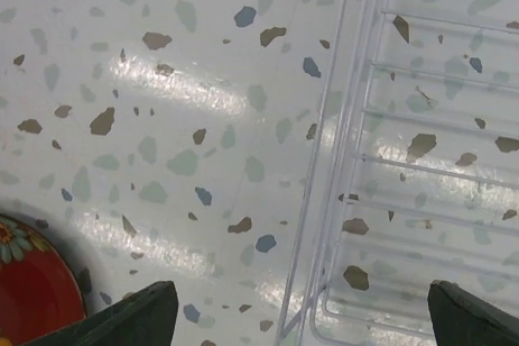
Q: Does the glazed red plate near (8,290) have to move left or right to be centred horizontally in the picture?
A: right
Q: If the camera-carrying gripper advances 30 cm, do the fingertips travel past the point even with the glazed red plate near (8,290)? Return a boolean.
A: true
